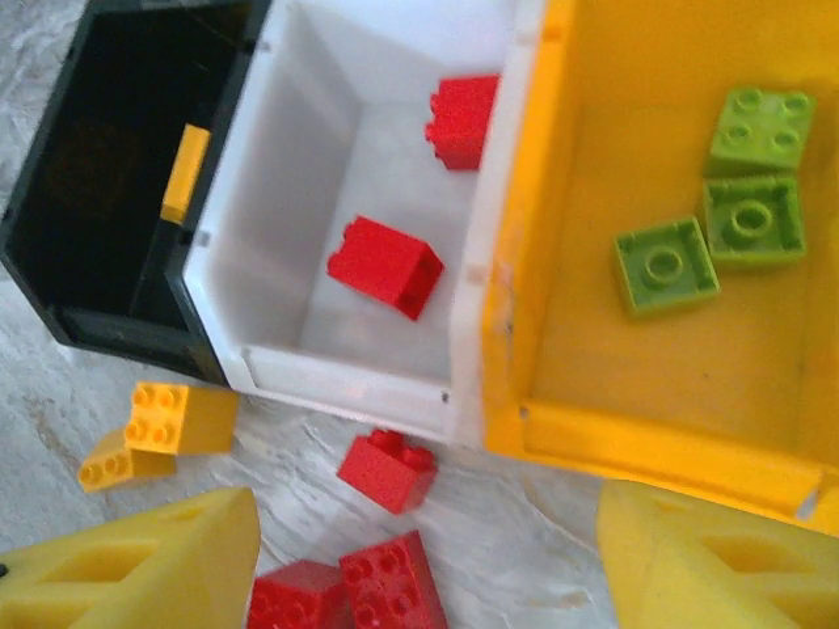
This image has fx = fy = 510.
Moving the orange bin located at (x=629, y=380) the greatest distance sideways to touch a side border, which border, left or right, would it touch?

left

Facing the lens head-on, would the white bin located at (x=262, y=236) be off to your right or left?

right

